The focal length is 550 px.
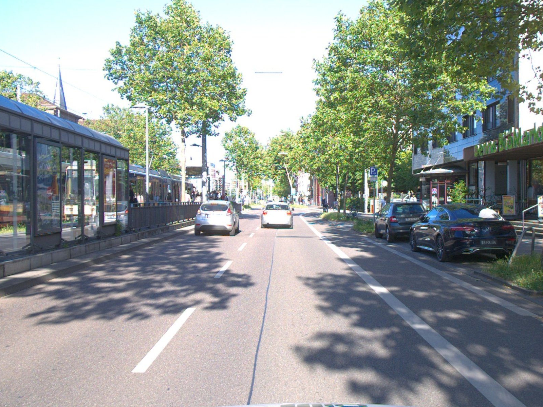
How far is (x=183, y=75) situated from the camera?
28.7 m

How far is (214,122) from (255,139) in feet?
135

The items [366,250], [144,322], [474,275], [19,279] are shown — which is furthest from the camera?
[366,250]

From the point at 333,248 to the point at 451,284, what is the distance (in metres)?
7.76

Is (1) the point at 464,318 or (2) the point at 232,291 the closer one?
(1) the point at 464,318

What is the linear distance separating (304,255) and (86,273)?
6.31m

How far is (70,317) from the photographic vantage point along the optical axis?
721cm

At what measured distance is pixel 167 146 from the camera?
73.0m

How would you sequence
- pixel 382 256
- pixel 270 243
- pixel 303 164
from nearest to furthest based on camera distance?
pixel 382 256 → pixel 270 243 → pixel 303 164

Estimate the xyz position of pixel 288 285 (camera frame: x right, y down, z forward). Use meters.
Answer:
(0.32, 1.45, 10.12)

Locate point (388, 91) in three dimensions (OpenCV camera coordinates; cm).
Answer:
(596, -547, 2771)

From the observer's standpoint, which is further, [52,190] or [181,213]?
[181,213]

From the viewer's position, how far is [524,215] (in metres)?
27.9

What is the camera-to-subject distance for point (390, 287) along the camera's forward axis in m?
10.1

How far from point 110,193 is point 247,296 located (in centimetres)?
829

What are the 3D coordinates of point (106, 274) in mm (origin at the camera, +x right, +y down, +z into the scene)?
(-3370, 1385, 11352)

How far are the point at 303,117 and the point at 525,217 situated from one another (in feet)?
85.3

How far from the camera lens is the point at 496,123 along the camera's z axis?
34.9 m

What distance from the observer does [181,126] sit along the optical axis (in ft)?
108

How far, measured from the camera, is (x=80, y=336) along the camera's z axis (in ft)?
20.5

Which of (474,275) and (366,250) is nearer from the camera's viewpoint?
(474,275)

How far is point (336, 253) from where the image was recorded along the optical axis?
16.3 m

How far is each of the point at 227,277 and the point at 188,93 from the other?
2173 centimetres
